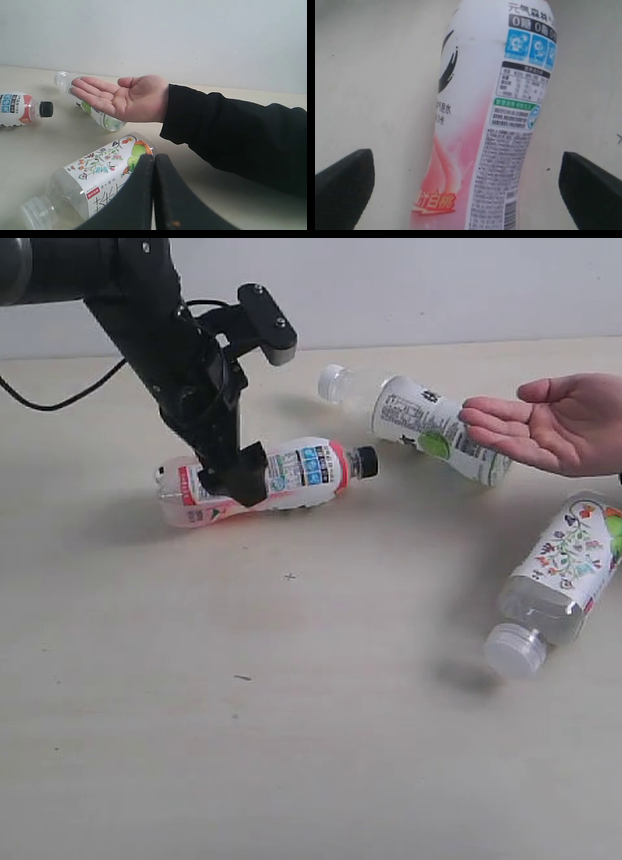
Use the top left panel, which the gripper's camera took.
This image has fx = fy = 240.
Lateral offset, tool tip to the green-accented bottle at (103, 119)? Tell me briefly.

83 mm left, roughly.

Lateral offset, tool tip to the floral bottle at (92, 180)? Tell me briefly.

63 mm left, roughly.

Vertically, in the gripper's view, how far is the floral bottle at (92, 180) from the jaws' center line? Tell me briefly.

The floral bottle at (92, 180) is 89 mm down.

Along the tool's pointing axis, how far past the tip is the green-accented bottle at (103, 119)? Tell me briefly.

Still 282 mm.

